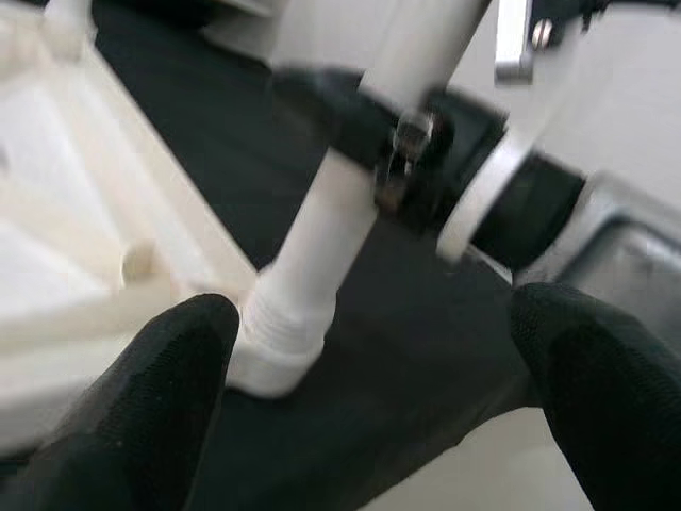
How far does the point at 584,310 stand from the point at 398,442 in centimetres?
26.6

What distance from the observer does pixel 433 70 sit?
170 millimetres

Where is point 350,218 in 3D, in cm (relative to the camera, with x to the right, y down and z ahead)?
(0.4, -1.7, 20.9)

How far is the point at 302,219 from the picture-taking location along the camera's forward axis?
0.226 meters

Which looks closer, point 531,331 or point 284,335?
point 531,331

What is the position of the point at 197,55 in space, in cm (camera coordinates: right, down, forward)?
(-27.2, -37.1, 81.0)

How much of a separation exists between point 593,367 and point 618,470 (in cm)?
1.6

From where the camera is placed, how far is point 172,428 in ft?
0.222

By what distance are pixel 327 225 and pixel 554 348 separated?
143 millimetres

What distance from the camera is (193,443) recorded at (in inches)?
2.94

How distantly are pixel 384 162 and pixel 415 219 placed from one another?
1.06 inches

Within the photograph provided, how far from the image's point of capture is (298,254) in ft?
0.758

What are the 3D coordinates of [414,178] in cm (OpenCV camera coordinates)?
(2.7, -2.9, 16.4)

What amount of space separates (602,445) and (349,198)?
0.481 ft

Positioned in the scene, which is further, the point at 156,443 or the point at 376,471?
the point at 376,471

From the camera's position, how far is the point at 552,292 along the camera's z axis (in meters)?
0.092

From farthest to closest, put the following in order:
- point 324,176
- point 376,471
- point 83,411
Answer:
point 376,471, point 324,176, point 83,411

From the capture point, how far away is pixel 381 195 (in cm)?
17.9

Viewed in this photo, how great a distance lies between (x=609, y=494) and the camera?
0.069 meters

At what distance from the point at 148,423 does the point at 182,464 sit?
14 mm

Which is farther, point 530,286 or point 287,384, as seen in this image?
point 287,384

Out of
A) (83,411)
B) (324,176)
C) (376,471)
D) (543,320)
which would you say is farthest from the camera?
(376,471)

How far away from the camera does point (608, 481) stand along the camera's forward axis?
0.069 metres
